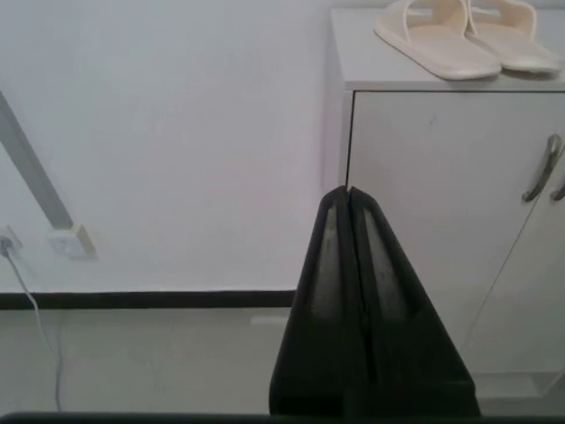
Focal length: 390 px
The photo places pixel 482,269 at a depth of 45.5 cm.
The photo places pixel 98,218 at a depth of 71.8 cm.
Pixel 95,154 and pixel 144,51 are 19.5 cm apart.
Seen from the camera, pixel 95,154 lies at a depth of 63.6 cm.
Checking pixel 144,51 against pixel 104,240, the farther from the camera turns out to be pixel 104,240.
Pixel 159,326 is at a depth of 85.3 cm.
